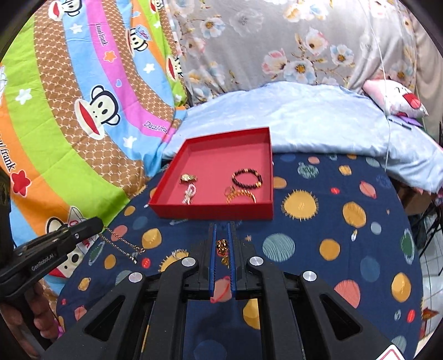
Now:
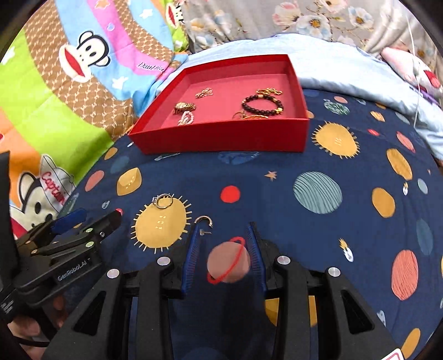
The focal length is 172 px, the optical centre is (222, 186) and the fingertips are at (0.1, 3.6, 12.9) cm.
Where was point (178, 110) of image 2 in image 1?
[183, 181]
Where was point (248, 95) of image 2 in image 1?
[236, 170]
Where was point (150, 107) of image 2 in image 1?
[162, 178]
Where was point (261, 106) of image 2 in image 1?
[246, 180]
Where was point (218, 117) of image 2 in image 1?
[214, 191]
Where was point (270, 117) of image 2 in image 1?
[251, 192]
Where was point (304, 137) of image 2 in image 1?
[271, 212]
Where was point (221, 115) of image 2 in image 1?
[216, 188]
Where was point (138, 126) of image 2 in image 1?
[155, 196]
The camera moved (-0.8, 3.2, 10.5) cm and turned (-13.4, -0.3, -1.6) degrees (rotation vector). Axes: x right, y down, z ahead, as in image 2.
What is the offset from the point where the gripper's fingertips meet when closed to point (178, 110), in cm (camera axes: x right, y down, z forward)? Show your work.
Match in image 1: (183, 181)
Lens distortion: too large to triangulate
Depth by eye: about 29.2 cm
Right of the camera: about -8.3 cm
Down from the camera: about -14.2 cm
Offset = (right, down, depth) - fingertips = (-8.3, -14.2, 29.2) - (0.1, 3.6, 12.9) = (-8.4, -17.8, 16.3) cm
Would closing now pinch that exact spot? no
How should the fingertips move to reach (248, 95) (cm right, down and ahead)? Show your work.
Match in image 1: (236, 170)
Lens distortion: too large to triangulate
Depth by eye: about 27.3 cm
Right of the camera: about 4.6 cm
Down from the camera: about -16.1 cm
Offset = (right, down, depth) - fingertips = (4.6, -16.1, 27.3) - (0.1, 3.6, 12.9) = (4.5, -19.7, 14.4) cm
Would closing now pinch that exact spot? no
